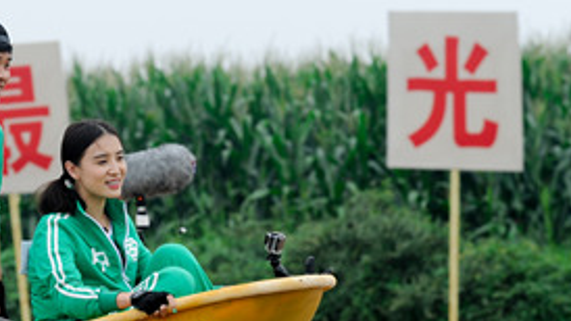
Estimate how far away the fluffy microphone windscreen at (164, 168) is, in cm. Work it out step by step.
Opposite edges: (123, 180), (196, 168)
True size ~ 27.0 cm
Size in pixels = sqrt((196 - 123)**2 + (180 - 168)**2) = 74 px
Focal length ~ 3290 px
Depth = focal length * true size / size in pixels = 3290 * 27.0 / 74 = 1200.4 cm
